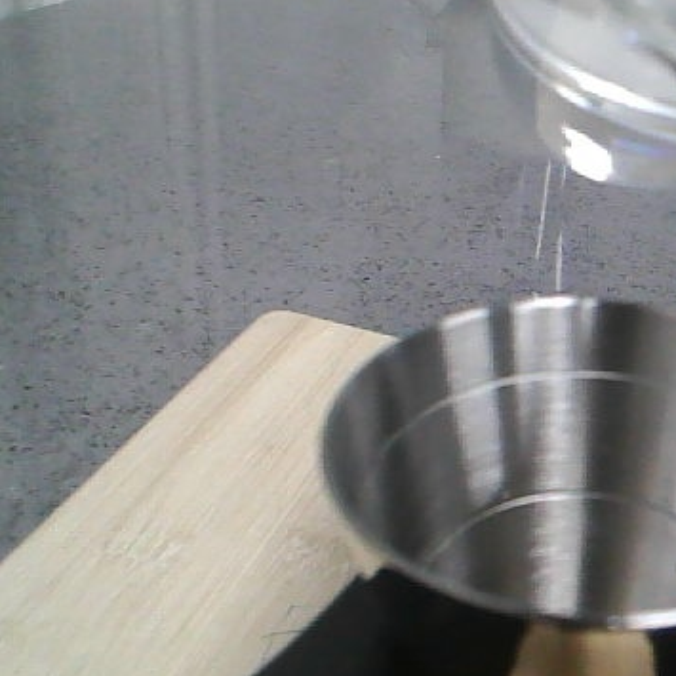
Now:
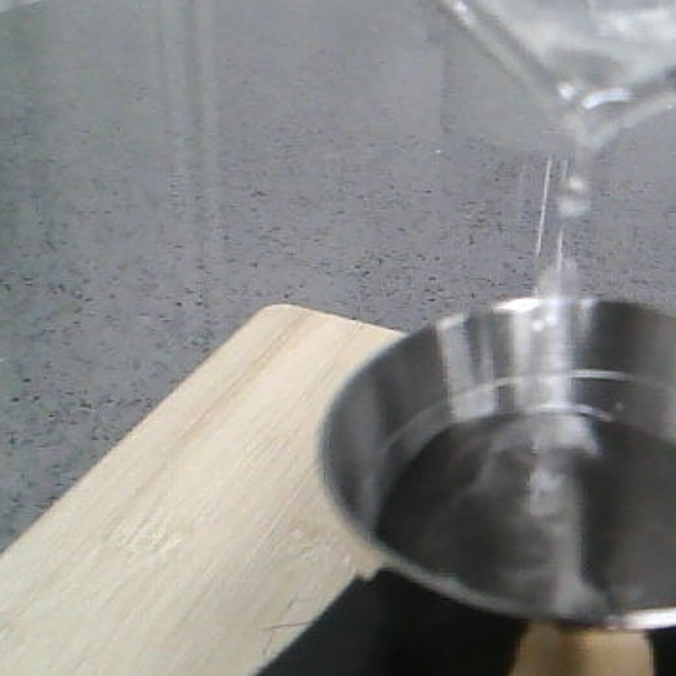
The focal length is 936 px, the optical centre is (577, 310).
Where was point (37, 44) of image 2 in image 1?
[37, 51]
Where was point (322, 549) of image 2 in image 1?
[321, 555]
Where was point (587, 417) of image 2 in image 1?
moved
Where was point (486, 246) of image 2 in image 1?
[485, 251]
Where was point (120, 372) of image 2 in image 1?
[120, 378]
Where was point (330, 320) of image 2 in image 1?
[329, 326]
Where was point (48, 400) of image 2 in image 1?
[48, 408]
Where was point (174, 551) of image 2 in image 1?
[173, 558]
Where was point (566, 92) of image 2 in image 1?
moved
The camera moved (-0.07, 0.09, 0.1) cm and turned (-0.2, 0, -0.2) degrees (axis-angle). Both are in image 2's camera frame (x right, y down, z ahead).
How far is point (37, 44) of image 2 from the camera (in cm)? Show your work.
In image 1: (37, 51)
Lens distortion: small
With the camera's turn undone = (37, 51) rotated by (0.2, 0, 0.2) degrees = (37, 46)
Shift in y = 46 − 44 = 2 px, too small to triangulate
Depth by eye ≈ 58.3 cm
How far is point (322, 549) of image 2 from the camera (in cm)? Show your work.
In image 1: (321, 555)
Lens distortion: small
With the camera's turn undone = (321, 555) rotated by (0.2, 0, 0.2) degrees = (320, 551)
Shift in x = 320 − 322 = -2 px, too small to triangulate
Depth by eye ≈ 24.2 cm
